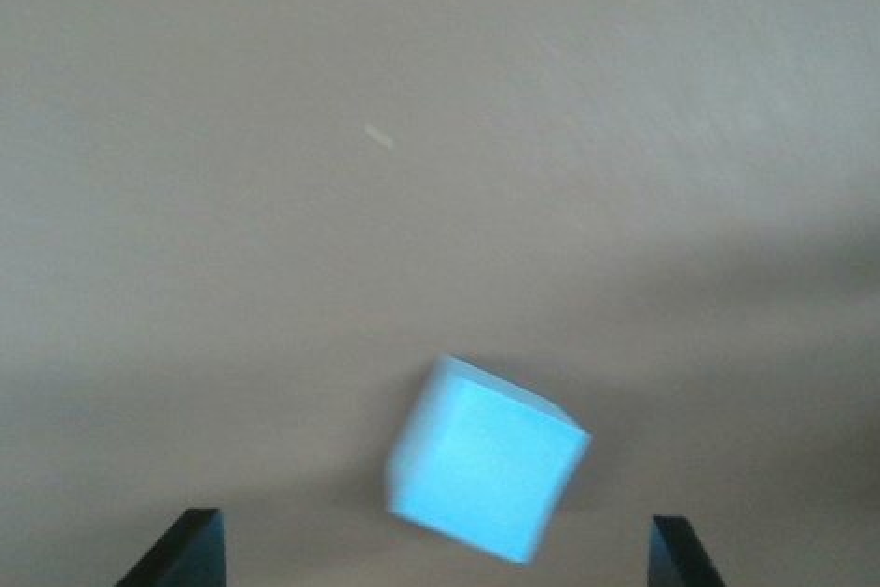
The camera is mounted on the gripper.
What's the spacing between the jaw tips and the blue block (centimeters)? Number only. 12.9
